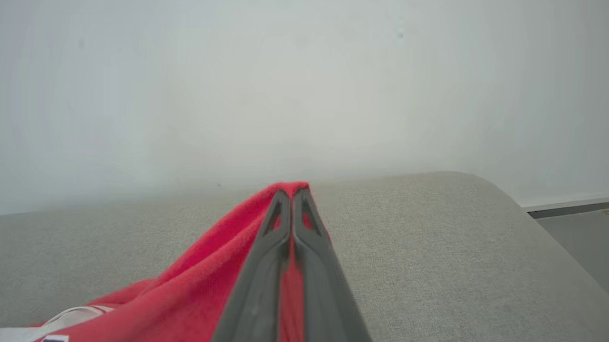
How far is the spot at (478, 332) from where the picture was taken? Measure in millimetres. Tell me briefly.
Somewhere near 252 millimetres.

How far is the spot at (361, 35) from where the picture was taken? Measure in millimetres. Tell me briefly.
Somewhere near 470 millimetres.

How far is the spot at (118, 6) from where the picture was taken? Measure in millimetres. Tell me briefly.
Somewhere near 413 millimetres.

